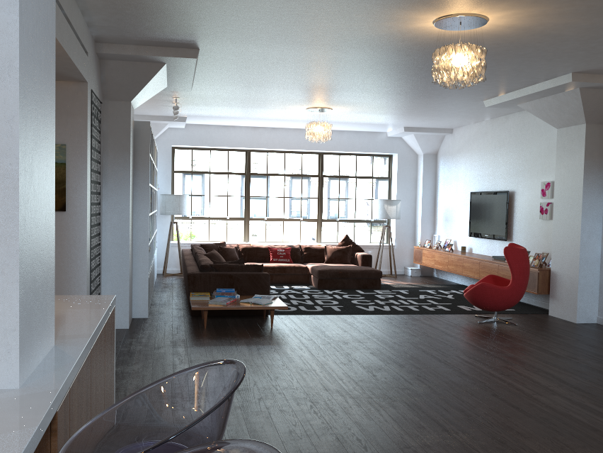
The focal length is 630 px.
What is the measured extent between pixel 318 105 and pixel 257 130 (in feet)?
10.3

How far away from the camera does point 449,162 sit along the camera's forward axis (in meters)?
12.6

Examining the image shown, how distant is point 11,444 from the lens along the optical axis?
1.47 metres

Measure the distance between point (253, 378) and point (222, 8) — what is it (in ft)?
9.86

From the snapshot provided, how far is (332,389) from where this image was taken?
493 centimetres

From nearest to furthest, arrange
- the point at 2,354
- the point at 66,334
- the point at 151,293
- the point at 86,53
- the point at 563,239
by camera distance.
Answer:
the point at 2,354 → the point at 66,334 → the point at 86,53 → the point at 563,239 → the point at 151,293

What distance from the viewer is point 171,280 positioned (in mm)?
11439

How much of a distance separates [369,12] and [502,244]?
6507 mm

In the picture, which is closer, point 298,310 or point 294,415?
point 294,415

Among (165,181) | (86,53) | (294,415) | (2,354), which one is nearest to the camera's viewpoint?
(2,354)

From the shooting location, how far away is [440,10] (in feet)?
16.5

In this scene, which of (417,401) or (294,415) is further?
(417,401)

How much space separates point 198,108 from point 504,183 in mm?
5217

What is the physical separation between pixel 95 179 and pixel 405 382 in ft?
11.7

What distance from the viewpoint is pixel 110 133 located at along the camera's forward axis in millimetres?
6900

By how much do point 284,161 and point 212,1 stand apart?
8423mm

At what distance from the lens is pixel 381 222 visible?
1370 cm

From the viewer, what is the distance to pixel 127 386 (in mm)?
4827

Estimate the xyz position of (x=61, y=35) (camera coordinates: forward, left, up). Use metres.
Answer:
(4.26, 1.64, 1.31)

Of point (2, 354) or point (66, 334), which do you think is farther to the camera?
point (66, 334)

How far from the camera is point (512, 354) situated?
630 cm

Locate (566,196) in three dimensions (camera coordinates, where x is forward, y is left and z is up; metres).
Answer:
(8.43, -3.50, 0.39)

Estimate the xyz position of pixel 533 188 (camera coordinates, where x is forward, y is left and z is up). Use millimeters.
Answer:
(9728, -3535, 582)
